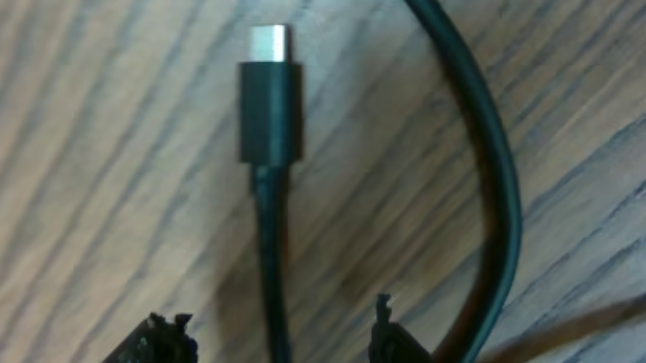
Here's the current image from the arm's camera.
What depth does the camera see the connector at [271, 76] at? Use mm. 105
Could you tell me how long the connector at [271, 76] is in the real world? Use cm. 2.8
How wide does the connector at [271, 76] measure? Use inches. 0.5
